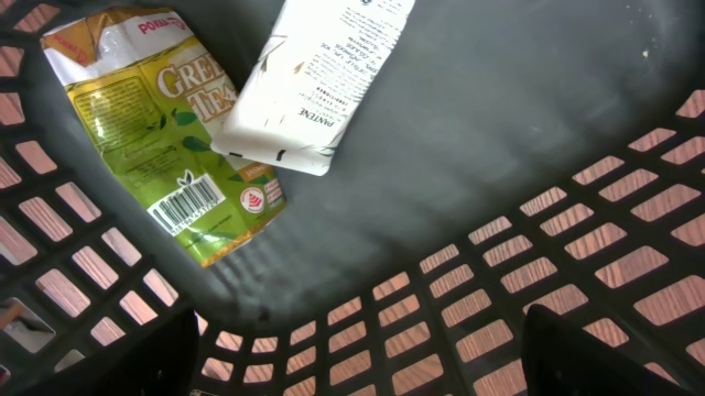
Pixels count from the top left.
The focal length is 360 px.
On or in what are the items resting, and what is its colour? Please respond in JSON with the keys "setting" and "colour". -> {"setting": "plastic basket with slotted sides", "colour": "black"}
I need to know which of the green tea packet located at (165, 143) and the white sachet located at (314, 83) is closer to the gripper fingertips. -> the white sachet
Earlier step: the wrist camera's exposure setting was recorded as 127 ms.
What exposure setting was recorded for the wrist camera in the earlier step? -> The recorded exposure setting was 127 ms.
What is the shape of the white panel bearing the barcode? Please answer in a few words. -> Roughly rectangular
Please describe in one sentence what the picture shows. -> The picture shows a green tea packet and a white Pantene sachet lying in a black plastic basket with slotted sides, with dark gripper parts visible at the lower edge.
